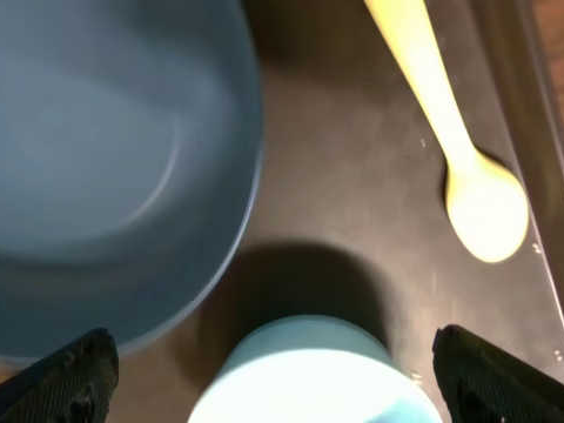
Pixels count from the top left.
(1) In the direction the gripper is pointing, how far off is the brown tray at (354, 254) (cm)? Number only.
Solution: 9.5
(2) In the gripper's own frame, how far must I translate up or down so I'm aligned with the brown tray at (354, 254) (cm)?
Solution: 3.3 down
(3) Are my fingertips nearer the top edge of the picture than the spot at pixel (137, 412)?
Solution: yep
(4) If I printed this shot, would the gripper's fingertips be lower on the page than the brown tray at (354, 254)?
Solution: yep
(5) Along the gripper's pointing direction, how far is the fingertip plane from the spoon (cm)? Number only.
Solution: 9.0
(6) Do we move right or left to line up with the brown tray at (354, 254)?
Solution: right
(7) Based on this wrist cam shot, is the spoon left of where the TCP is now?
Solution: nope
